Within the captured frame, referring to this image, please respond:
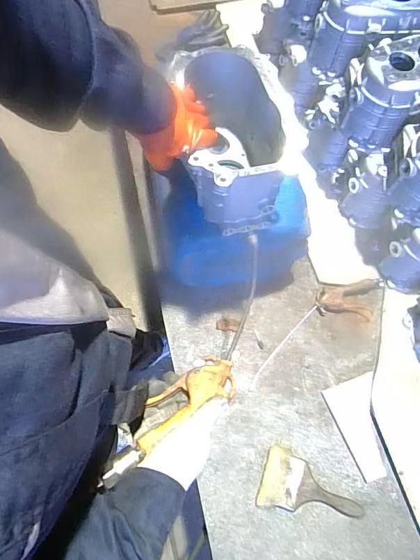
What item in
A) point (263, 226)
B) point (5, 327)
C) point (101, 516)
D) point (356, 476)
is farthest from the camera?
point (356, 476)

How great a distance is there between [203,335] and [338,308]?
1.017 feet

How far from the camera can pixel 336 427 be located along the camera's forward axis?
0.793m

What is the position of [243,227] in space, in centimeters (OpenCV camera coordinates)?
(5.6, -9.0, 66.7)

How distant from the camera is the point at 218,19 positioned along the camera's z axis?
3.758 feet

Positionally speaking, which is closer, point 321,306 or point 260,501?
point 260,501

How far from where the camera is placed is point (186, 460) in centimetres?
38.2

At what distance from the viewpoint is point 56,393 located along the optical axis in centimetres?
20.9

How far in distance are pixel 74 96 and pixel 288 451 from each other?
70.8cm

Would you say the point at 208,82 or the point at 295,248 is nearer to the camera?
the point at 208,82

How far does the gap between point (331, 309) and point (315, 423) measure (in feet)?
0.810

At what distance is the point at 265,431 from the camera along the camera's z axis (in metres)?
0.785

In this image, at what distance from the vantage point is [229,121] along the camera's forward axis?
0.733 meters

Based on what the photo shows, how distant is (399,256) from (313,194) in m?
0.274

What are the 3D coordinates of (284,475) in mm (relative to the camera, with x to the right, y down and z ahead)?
(141, 372, 741)

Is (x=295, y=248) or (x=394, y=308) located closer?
(x=295, y=248)

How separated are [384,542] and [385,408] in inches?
9.37

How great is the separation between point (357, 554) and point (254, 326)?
459 millimetres

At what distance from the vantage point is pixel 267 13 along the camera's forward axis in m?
1.060

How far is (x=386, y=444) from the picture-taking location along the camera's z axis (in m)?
0.777

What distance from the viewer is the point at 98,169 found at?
1.443 m

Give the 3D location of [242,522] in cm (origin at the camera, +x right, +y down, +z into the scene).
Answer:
(6.0, 45.3, 72.7)

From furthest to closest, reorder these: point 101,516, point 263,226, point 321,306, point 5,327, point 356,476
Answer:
1. point 321,306
2. point 356,476
3. point 263,226
4. point 101,516
5. point 5,327
